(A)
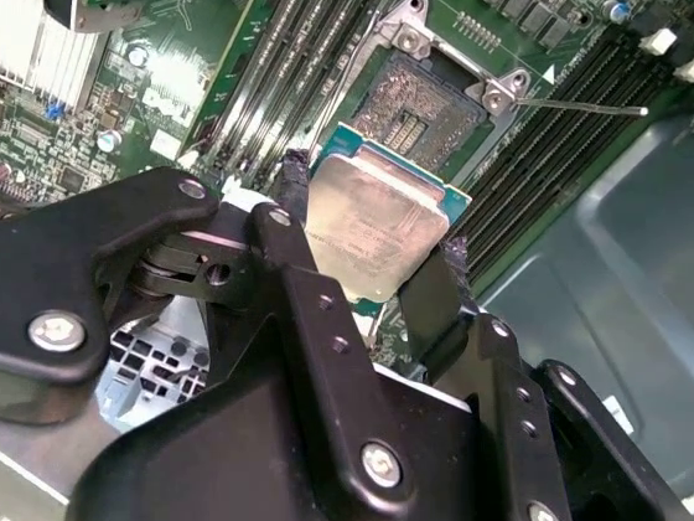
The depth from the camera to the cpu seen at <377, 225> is 14.5 cm.
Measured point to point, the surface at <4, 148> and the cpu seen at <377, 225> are 21.4 cm apart.
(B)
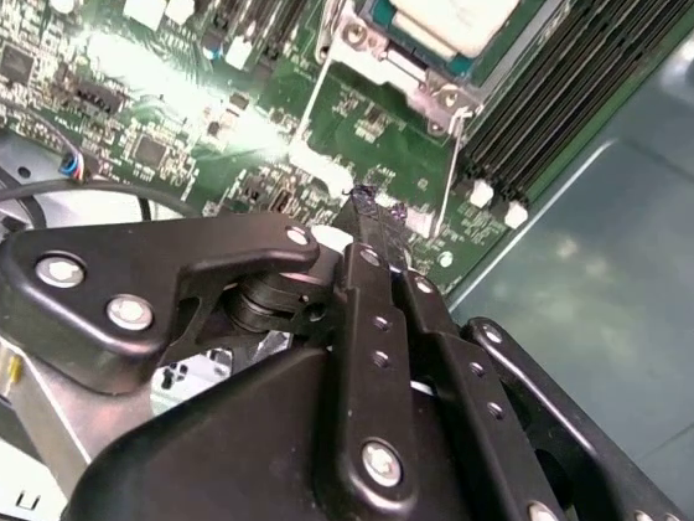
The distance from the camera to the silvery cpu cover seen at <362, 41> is 18.6 cm.
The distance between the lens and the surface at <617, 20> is 19.3 cm.
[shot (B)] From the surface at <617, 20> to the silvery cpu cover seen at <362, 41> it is 10.0 cm.
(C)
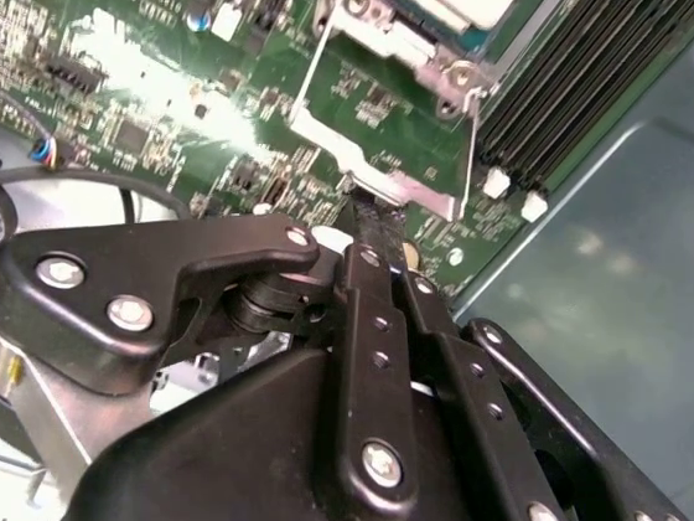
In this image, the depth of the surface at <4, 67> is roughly 17.2 cm.
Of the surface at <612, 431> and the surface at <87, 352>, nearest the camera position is the surface at <87, 352>.
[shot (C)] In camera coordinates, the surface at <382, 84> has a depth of 18.6 cm.
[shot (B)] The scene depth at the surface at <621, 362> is 16.4 cm.
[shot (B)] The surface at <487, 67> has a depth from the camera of 19.9 cm.
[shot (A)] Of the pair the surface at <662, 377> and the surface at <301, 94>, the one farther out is the surface at <301, 94>.
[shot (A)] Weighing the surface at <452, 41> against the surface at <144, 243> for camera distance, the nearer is the surface at <144, 243>.
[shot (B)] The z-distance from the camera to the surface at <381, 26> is 18.4 cm.
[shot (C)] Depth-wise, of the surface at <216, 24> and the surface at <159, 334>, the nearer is the surface at <159, 334>.
